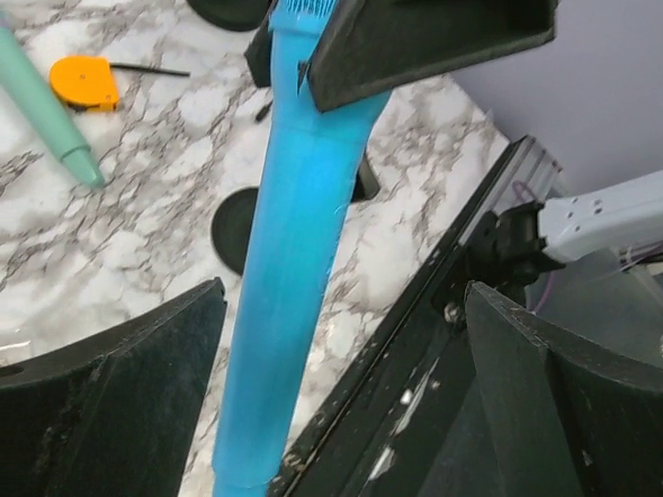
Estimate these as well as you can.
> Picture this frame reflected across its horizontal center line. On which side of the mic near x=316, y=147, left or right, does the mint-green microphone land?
Left.
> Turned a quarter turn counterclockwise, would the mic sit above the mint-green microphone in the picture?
Yes.
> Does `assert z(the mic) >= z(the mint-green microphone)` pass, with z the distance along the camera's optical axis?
No.
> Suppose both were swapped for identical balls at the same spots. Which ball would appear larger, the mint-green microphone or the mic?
The mic.
